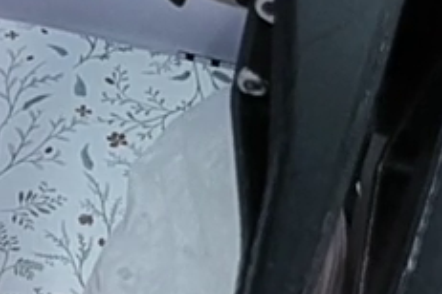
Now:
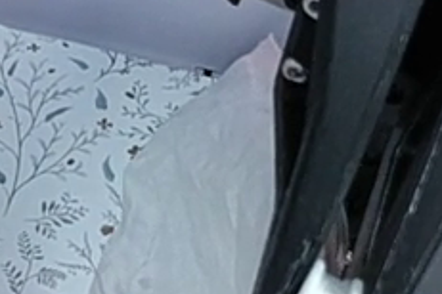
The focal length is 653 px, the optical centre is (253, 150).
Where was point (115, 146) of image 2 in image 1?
[94, 133]
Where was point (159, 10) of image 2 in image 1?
out of view
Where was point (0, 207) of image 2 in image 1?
out of view
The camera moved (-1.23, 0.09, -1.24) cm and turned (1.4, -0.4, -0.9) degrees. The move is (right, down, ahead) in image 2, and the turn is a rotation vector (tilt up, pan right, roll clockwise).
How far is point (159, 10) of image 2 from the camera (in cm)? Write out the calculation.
Match in image 1: out of view, so can't triangulate
Estimated depth ≈ 72.5 cm
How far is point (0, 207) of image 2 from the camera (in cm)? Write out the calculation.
Match in image 1: out of view, so can't triangulate
Estimated depth ≈ 49.5 cm
